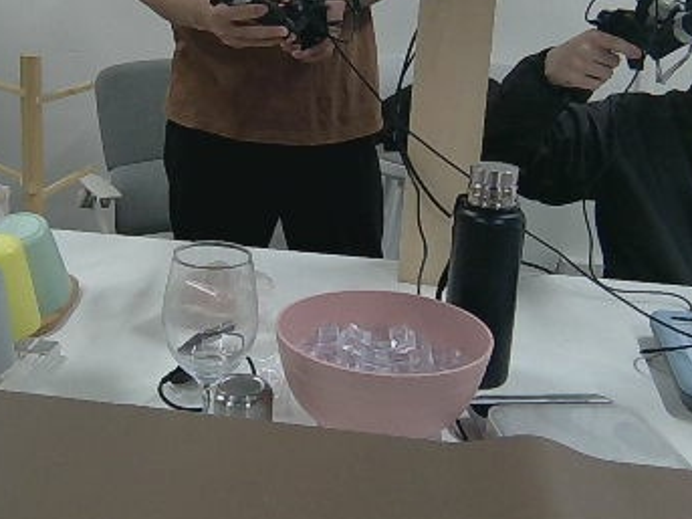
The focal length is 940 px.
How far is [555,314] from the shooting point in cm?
119.9

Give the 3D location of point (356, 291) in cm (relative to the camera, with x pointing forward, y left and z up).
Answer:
(94.8, -1.0, -3.2)

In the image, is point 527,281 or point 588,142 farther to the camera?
point 588,142

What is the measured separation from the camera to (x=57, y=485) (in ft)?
1.885

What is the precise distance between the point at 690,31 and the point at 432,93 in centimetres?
33.9

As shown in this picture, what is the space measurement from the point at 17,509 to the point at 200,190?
3.691ft

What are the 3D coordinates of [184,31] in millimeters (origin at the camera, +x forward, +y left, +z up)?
(1560, 273, 387)

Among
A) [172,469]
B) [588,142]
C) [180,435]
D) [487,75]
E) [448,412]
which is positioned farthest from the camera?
[588,142]

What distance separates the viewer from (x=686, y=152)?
1.562m

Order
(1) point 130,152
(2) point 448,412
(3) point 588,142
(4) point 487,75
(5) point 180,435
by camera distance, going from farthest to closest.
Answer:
(1) point 130,152 > (3) point 588,142 > (4) point 487,75 > (2) point 448,412 > (5) point 180,435

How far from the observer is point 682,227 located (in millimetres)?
1531

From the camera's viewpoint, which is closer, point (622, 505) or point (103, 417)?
point (622, 505)

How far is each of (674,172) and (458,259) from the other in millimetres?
745

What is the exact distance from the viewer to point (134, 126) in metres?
2.244

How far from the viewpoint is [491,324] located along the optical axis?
954 millimetres

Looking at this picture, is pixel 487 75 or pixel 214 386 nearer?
pixel 214 386

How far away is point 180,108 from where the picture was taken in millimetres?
1598

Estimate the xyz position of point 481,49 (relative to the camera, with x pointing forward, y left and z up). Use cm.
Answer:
(116.4, -16.8, 26.1)

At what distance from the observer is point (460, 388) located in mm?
799

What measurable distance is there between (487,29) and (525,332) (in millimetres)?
373

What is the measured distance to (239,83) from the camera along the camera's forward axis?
5.063 ft

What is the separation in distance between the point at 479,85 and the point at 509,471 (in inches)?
26.05

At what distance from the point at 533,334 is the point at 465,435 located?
0.294 m
